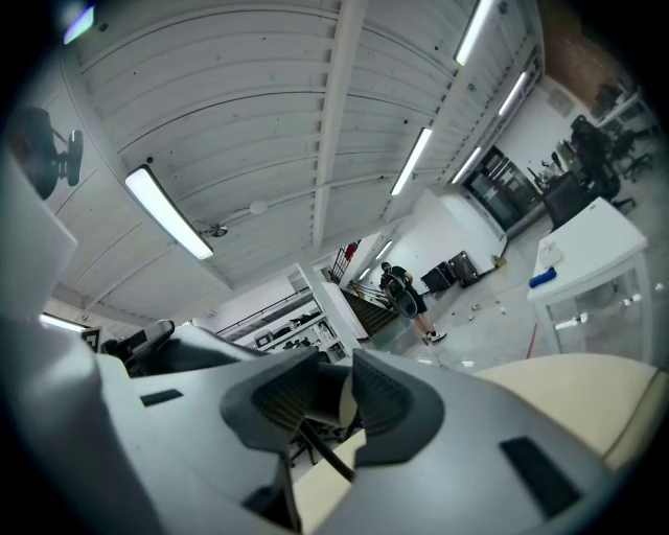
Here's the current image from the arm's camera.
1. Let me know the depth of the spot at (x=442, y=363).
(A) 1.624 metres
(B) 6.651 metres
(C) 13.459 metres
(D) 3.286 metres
A
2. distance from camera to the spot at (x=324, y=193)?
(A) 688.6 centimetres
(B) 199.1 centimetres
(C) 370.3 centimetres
B
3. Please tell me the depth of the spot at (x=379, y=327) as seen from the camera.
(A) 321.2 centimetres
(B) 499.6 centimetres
B
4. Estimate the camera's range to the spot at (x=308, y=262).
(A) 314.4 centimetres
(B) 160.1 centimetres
A
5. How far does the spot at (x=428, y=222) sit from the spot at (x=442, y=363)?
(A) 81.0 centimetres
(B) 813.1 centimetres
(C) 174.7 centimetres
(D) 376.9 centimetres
D
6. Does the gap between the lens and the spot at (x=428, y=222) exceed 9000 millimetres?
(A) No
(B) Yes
A
